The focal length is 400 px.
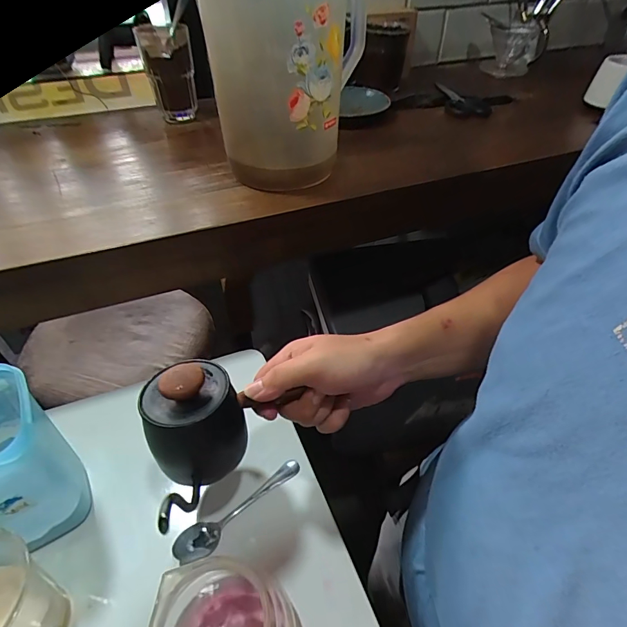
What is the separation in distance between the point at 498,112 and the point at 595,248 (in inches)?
23.78

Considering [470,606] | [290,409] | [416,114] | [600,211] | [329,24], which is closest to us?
[600,211]

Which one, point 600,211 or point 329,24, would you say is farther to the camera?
point 329,24

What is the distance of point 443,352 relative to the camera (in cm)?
34.7

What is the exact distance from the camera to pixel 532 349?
8.50 inches

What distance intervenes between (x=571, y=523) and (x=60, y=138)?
0.772 metres

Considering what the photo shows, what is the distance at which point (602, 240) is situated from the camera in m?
0.185

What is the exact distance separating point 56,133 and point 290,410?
601mm

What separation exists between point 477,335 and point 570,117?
0.557m

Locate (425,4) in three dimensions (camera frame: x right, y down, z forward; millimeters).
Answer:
(225, -619, 805)

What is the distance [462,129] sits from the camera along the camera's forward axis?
2.088 ft

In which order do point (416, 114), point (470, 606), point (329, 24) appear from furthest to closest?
point (416, 114) > point (329, 24) > point (470, 606)

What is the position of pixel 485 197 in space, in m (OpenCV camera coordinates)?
(0.253, -0.171, 0.591)

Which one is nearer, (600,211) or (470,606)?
(600,211)

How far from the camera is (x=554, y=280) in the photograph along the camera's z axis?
0.691 feet

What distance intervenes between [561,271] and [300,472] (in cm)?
32.1

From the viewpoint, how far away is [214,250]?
47.9cm

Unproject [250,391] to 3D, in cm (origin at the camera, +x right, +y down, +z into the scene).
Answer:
(-4.9, 6.1, 31.4)

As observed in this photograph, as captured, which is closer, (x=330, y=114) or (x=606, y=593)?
(x=606, y=593)

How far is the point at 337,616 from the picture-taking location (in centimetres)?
34.1

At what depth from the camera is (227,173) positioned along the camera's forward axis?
53.1 cm

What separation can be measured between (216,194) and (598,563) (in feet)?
1.550

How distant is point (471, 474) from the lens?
0.268m
